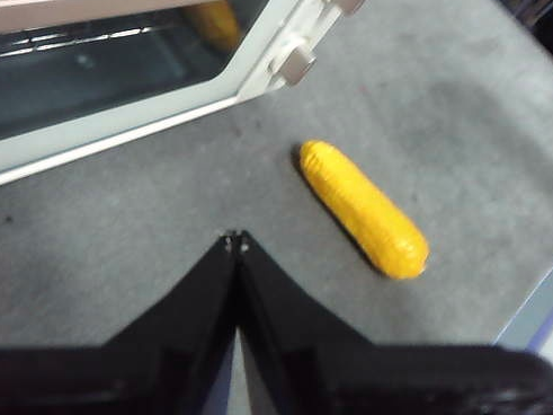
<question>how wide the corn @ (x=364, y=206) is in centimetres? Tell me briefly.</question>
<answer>A grasp on the corn @ (x=364, y=206) requires a jaw opening of about 4.3 cm.</answer>
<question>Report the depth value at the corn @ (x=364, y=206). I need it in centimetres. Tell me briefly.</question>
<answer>The distance between the lens and the corn @ (x=364, y=206) is 40.1 cm.</answer>
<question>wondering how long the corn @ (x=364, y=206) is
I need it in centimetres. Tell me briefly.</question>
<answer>From one end to the other, the corn @ (x=364, y=206) is roughly 13.6 cm.</answer>
